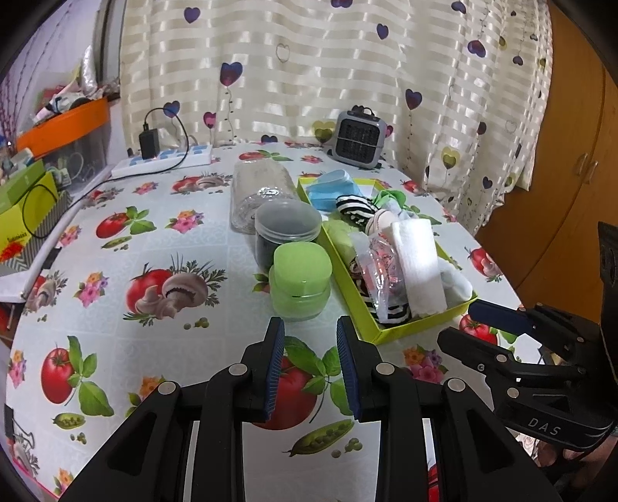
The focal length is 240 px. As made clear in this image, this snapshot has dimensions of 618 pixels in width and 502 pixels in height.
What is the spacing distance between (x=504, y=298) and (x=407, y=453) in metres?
0.368

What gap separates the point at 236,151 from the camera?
529 mm

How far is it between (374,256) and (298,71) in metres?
0.539

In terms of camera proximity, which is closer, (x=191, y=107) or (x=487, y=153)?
(x=191, y=107)

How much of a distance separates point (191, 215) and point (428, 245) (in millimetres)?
317

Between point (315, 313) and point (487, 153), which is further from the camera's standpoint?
point (487, 153)

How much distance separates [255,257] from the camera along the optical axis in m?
0.270

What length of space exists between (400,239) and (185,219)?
0.286 meters

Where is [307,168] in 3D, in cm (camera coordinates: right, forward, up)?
(-0.2, 48.8, 20.2)

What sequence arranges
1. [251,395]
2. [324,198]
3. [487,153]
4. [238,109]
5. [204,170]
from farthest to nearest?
[487,153], [238,109], [204,170], [324,198], [251,395]

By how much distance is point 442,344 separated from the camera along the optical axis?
13.0cm

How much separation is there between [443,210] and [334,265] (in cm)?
32.6

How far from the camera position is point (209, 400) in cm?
6.1

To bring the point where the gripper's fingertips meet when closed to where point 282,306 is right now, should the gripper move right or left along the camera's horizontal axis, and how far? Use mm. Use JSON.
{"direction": "left", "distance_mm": 22}

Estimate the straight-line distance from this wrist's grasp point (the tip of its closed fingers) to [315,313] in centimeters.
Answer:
8.9

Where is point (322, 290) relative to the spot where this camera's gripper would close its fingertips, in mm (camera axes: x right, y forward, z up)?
(12, 64, 12)

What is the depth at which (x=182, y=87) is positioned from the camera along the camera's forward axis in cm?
40.1

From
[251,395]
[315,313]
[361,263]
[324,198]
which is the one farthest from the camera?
[324,198]

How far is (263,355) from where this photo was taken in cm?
8.9

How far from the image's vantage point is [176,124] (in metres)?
0.469

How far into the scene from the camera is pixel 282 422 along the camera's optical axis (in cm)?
15.3

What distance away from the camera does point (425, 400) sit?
0.063 metres

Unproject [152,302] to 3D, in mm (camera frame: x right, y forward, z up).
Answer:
(-164, 209, -42)

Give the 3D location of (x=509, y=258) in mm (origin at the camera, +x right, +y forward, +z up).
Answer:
(859, 751, 19)

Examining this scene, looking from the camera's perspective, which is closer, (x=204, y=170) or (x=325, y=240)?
(x=325, y=240)

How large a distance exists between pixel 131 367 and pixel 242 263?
0.166 m

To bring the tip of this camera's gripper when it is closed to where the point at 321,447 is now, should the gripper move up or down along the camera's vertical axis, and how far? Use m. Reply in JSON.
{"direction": "down", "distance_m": 0.105}
